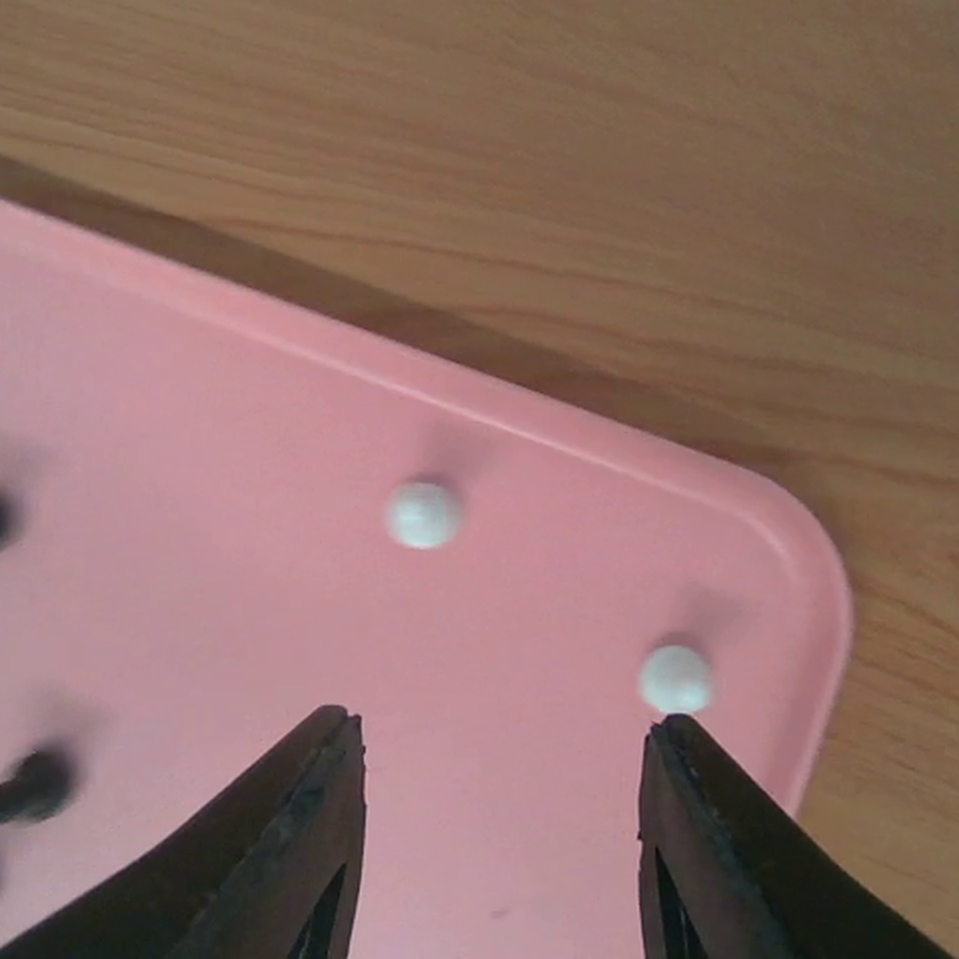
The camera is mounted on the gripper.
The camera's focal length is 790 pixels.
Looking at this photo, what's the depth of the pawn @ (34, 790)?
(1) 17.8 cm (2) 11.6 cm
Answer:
1
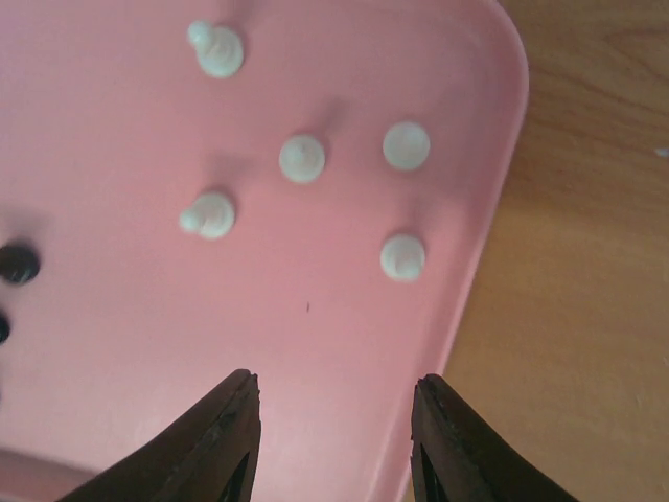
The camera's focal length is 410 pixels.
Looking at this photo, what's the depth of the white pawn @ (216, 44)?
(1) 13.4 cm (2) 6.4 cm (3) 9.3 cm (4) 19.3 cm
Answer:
1
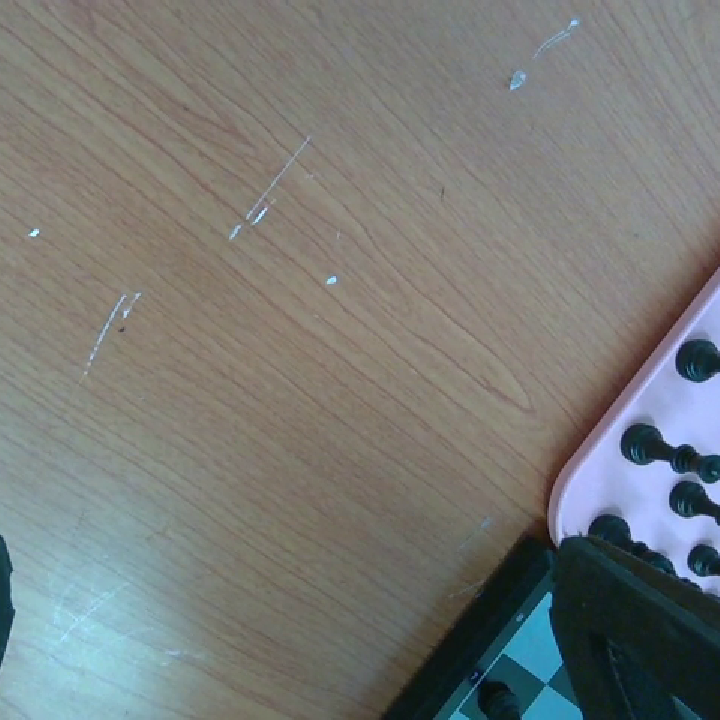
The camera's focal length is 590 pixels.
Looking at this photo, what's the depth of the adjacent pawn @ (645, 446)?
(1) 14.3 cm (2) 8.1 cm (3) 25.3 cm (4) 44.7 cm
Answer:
3
